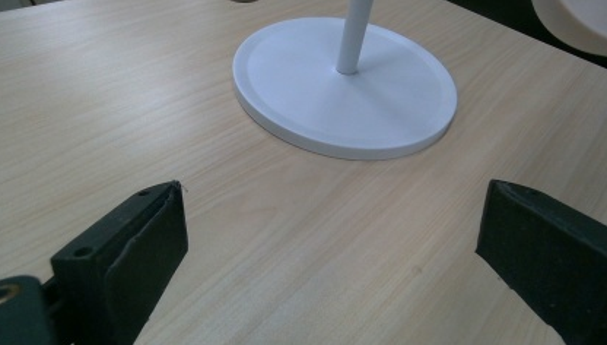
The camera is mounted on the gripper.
Q1. how far away is pixel (66, 34) from the camera in this shot
Give it in cm.
A1. About 31.1 centimeters.

Q2. how far away is pixel (169, 307) from the camera in this shot
Give it in cm.
A2. About 16.3 centimeters.

Q3. how far away is pixel (165, 66) from the camera in this shot
Give it in cm.
A3. About 29.5 centimeters.

